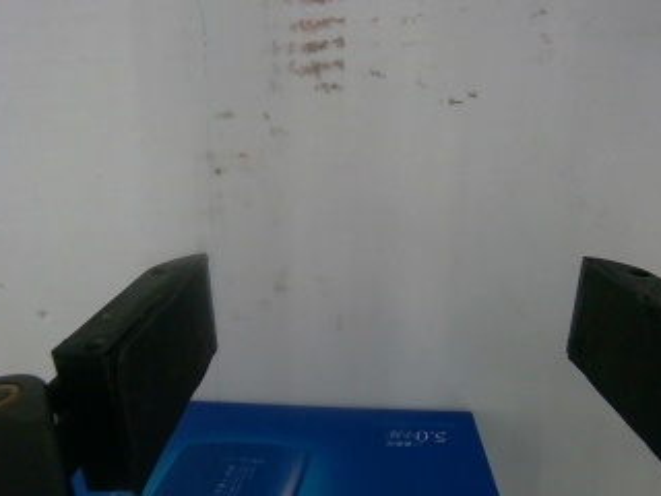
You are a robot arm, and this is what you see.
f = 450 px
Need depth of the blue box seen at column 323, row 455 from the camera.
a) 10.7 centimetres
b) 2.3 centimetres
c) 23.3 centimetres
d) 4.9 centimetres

c

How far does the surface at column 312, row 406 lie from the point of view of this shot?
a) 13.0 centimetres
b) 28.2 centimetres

b

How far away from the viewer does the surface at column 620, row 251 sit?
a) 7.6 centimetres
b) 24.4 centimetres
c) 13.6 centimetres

b

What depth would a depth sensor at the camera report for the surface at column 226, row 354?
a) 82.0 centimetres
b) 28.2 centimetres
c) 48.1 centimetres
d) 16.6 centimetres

b

